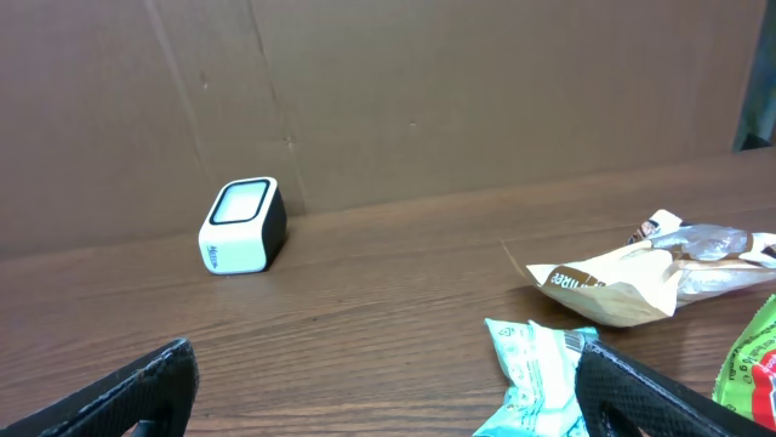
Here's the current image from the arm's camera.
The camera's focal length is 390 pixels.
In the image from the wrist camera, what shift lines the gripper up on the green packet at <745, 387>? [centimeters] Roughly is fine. 19 centimetres right and 10 centimetres down.
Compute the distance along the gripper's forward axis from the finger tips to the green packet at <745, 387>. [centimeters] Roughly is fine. 8 centimetres forward.
